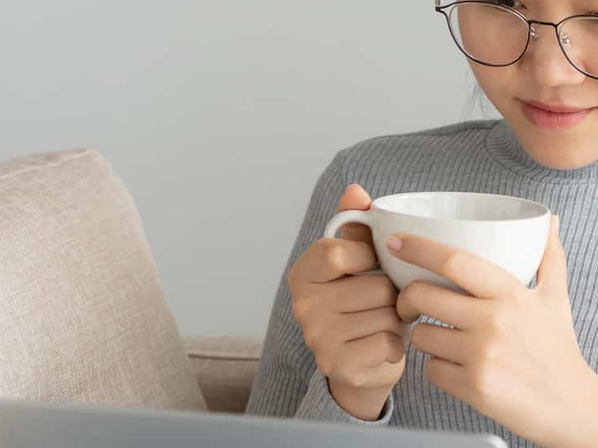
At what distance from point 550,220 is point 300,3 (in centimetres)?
139

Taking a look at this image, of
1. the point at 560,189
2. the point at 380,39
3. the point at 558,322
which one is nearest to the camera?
the point at 558,322

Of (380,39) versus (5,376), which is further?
(380,39)

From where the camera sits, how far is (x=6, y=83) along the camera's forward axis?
2.51 metres

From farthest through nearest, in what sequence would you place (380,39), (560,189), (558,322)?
(380,39) → (560,189) → (558,322)

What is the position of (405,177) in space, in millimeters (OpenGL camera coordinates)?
(103, 45, -1397)

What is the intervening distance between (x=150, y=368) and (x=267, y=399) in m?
0.17

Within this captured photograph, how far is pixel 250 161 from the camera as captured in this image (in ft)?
7.69

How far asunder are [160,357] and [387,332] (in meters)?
0.56

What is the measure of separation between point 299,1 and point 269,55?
4.0 inches

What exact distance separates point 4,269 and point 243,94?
102cm

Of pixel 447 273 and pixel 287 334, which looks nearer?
pixel 447 273

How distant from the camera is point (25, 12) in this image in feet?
8.10

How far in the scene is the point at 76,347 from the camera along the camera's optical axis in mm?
1398

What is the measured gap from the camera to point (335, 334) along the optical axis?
1.01 metres

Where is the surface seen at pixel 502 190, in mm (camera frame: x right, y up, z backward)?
(191, 32, -1343)

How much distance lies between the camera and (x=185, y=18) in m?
2.34

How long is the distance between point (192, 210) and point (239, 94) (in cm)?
22

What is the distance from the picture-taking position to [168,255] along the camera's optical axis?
2442 mm

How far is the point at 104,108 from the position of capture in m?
2.44

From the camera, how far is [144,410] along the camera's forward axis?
747 mm

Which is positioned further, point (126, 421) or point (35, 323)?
point (35, 323)

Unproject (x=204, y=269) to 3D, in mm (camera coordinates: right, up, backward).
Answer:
(-153, -74, -2417)
